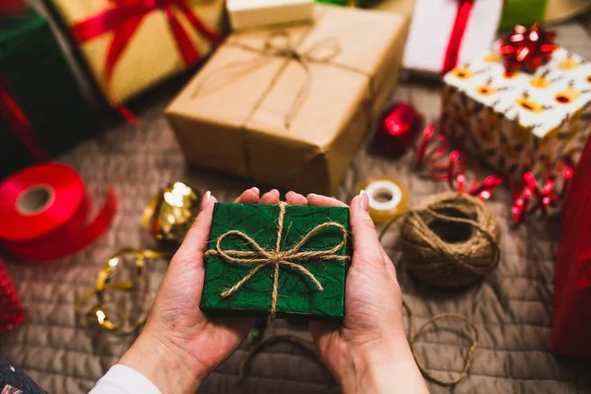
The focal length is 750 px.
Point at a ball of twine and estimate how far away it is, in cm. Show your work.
Location: (450, 240)
Endpoints: (401, 237), (497, 242)
Size in the image = sqrt((497 - 401)**2 + (242 - 237)**2) = 96 px
Actual size ~ 9.5 cm
Depth = focal length * actual size / size in the image = 750 * 9.5 / 96 = 74.2 cm
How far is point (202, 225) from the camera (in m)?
0.683
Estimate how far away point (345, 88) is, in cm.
81.9
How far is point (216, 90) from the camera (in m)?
0.839
